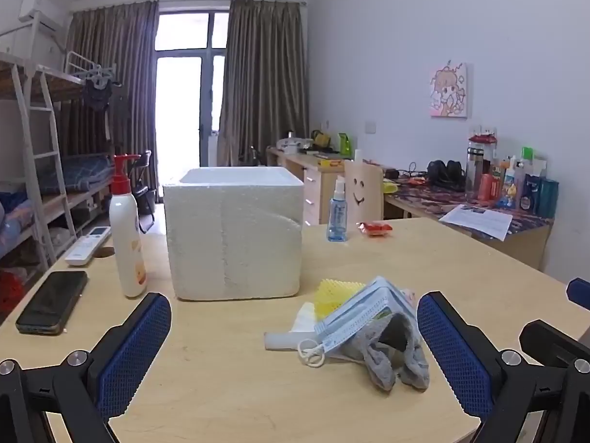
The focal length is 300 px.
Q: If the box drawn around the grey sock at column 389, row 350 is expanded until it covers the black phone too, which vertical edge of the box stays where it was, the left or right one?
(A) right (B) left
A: A
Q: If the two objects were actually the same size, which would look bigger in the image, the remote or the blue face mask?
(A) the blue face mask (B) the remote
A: A
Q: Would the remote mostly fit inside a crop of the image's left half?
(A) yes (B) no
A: A
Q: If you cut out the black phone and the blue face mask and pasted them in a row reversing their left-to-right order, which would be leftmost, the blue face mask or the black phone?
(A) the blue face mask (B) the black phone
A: A
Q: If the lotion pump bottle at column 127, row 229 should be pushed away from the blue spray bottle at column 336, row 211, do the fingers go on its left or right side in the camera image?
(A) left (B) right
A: B
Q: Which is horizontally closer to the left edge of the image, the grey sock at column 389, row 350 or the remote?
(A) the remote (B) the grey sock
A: A
